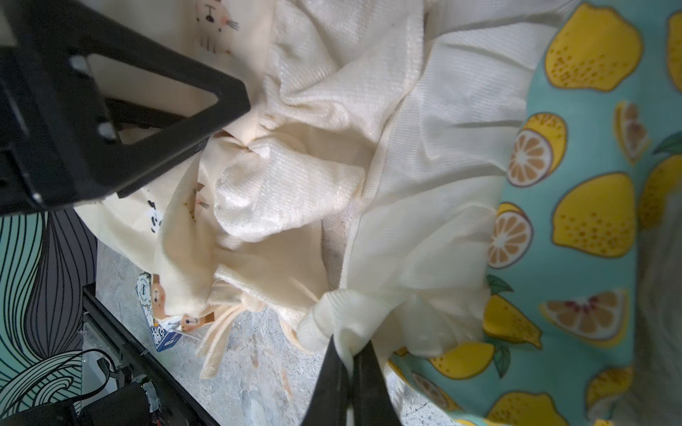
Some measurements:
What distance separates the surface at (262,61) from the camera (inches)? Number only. 5.7
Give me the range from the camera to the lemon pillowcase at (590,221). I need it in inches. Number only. 3.5
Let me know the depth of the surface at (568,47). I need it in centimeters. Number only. 9.2
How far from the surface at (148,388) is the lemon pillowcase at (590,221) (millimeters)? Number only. 479
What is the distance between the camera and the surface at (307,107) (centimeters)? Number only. 13.7
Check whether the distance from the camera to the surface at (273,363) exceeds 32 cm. no
